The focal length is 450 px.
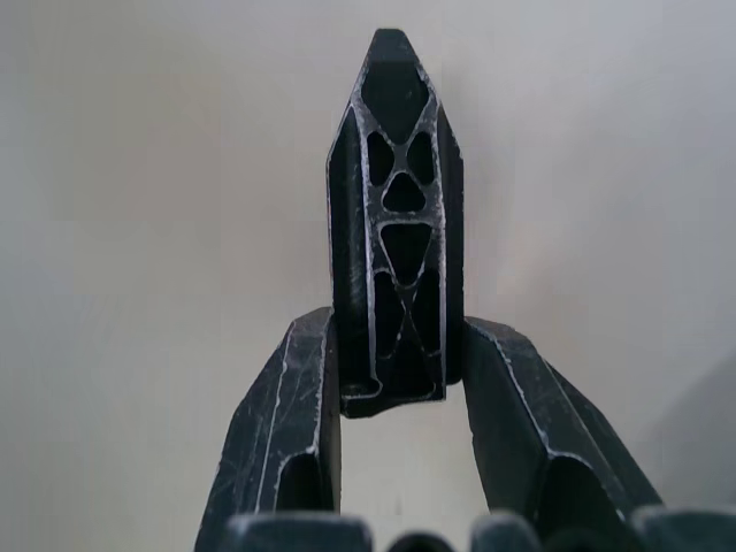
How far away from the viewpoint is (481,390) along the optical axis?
7.9cm

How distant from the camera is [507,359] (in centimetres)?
7.3

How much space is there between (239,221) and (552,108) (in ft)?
0.256

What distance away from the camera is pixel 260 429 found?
6.2 centimetres

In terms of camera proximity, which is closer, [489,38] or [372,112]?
[372,112]

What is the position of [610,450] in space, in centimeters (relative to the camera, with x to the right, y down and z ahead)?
(3.3, 2.4, 6.1)

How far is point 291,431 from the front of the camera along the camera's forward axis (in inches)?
2.40

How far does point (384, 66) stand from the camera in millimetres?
84

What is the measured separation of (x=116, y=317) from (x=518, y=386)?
101 mm

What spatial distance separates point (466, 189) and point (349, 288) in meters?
0.036

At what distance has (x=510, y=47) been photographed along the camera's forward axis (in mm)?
104

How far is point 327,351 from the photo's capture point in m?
0.076

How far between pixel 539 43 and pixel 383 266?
0.221 ft

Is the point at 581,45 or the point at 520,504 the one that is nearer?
the point at 520,504

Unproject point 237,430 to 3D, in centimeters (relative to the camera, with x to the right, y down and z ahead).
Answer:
(-1.8, 2.2, 6.2)

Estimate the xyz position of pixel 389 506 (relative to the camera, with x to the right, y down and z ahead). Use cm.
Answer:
(0.4, 5.0, 9.7)

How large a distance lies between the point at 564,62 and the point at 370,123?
0.178 feet

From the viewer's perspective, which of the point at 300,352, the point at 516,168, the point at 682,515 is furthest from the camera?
the point at 516,168

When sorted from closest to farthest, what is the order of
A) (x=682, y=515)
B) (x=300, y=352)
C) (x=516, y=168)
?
(x=682, y=515) → (x=300, y=352) → (x=516, y=168)

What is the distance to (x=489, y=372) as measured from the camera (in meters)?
0.076

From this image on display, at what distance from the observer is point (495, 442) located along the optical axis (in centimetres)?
7.2

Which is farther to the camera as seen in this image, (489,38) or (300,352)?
(489,38)

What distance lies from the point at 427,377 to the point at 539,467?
29mm
